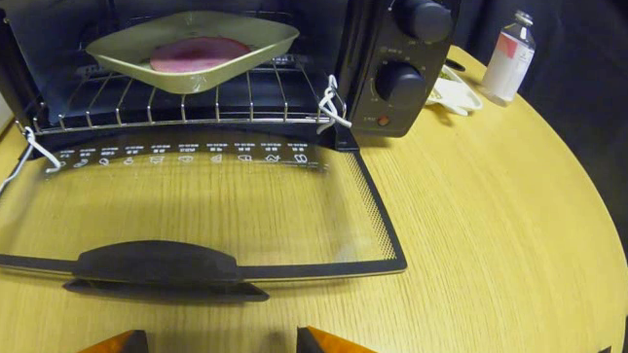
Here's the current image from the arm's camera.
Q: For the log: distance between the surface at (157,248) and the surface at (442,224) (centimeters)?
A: 20.8 cm.
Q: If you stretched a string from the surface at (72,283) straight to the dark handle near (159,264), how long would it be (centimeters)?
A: 8.2 cm.
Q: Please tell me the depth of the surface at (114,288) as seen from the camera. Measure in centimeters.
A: 15.5 cm.
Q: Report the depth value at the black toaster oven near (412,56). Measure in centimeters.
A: 21.1 cm.
